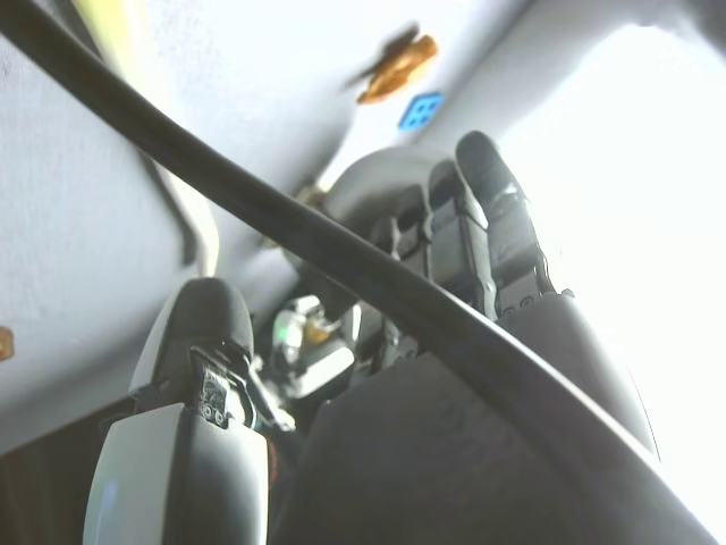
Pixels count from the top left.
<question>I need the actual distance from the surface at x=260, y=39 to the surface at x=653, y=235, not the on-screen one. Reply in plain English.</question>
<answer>About 16.7 inches.</answer>
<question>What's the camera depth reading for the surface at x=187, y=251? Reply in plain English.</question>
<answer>About 14.8 inches.</answer>
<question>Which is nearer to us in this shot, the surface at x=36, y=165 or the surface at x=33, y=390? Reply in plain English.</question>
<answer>Pretty sure it's the surface at x=36, y=165.</answer>
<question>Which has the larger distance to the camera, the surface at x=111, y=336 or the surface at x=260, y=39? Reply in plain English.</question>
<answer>The surface at x=111, y=336 is further.</answer>
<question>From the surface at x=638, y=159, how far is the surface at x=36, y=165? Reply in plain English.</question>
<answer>Just about 19.4 inches.</answer>
